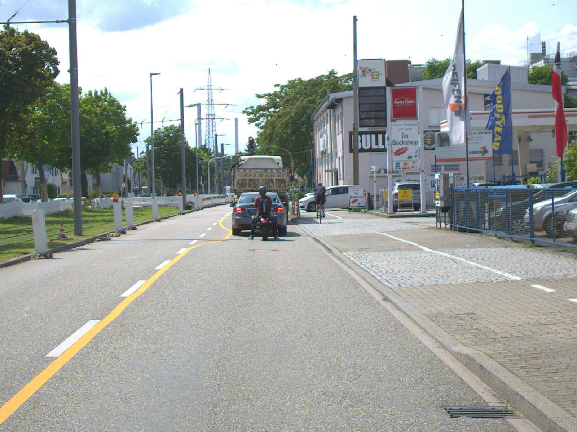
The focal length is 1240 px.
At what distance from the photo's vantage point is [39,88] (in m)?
72.6

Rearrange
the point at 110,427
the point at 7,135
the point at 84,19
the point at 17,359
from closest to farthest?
the point at 110,427, the point at 17,359, the point at 84,19, the point at 7,135

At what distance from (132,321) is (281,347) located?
2.71 meters

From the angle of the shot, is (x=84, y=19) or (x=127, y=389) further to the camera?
(x=84, y=19)

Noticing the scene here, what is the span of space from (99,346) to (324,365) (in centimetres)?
235

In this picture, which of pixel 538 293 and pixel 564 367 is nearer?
pixel 564 367

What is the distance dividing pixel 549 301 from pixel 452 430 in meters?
7.96

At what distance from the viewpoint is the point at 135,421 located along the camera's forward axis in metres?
8.33

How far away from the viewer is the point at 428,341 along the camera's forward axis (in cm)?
1263

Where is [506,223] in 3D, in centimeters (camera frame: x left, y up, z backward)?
(-548, -17, -3113)

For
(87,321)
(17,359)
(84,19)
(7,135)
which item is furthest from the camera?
(7,135)

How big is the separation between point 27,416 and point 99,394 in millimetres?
984

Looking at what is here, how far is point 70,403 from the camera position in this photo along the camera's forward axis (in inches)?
351

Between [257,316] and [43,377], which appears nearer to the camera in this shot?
[43,377]

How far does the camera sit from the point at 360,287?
18867 millimetres

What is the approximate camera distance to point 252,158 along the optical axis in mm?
60976

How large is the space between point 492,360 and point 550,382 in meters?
1.18

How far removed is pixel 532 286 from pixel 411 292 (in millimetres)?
1756

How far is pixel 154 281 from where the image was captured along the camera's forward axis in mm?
19699

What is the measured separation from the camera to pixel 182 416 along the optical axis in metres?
8.42

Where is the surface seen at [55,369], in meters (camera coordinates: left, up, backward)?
(1.95, -1.28, -10.30)

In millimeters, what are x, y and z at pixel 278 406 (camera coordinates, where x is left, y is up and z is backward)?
(71, -1349, -8806)

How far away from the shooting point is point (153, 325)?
45.0 feet
